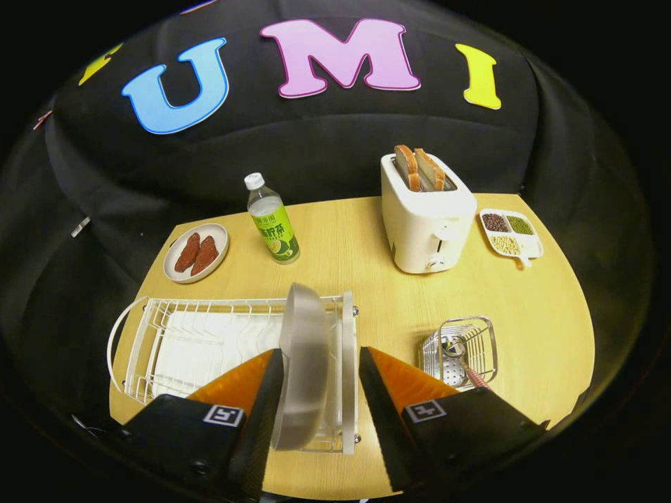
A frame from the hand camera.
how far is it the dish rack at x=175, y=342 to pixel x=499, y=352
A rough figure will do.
587 millimetres.
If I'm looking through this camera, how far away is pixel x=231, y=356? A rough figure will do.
313 millimetres.
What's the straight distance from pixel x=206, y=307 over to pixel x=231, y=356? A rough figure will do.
136 millimetres.
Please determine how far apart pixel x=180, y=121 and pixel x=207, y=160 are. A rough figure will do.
154 millimetres.
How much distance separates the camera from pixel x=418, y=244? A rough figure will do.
336 millimetres.
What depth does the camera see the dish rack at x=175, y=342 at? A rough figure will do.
333 millimetres.
